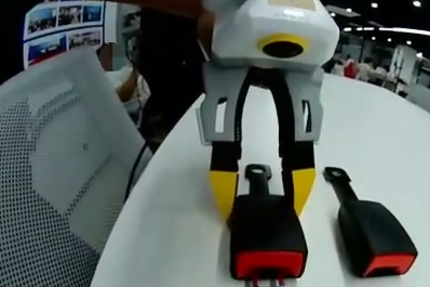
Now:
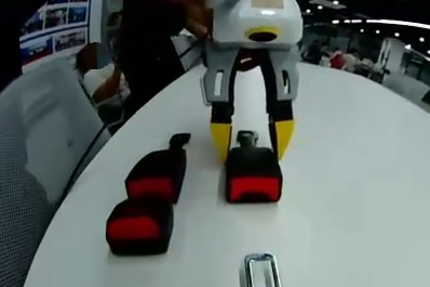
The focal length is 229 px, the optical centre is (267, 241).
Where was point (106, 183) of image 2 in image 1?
[170, 232]
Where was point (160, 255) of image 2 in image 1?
out of view
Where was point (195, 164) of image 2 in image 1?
hidden
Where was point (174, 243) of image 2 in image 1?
out of view
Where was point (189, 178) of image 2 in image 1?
hidden
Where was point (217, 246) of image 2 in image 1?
out of view
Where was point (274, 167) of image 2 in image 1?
moved
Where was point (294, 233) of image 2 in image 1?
out of view
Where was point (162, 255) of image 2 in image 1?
out of view
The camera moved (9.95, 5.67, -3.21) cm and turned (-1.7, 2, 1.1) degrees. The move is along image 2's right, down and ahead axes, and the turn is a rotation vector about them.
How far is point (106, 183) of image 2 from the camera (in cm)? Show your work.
In image 1: (170, 232)
Lens distortion: too large to triangulate
Depth ≈ 21.6 cm
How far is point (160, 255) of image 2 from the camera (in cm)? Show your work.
In image 1: out of view, so can't triangulate
Depth ≈ 16.5 cm
